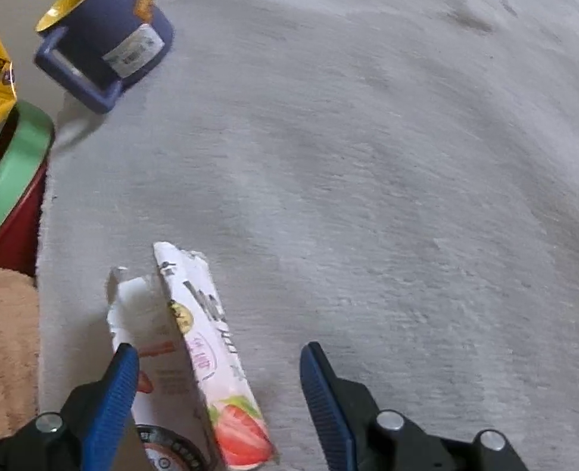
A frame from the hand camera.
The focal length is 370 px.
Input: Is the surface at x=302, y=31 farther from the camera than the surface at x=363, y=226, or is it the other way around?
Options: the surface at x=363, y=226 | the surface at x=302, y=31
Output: the surface at x=302, y=31
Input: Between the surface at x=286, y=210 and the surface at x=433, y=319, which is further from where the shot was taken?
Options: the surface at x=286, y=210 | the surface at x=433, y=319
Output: the surface at x=286, y=210
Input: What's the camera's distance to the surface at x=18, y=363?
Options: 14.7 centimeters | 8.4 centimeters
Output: 14.7 centimeters
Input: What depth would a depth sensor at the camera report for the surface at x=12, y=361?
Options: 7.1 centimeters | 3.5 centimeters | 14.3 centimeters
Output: 14.3 centimeters
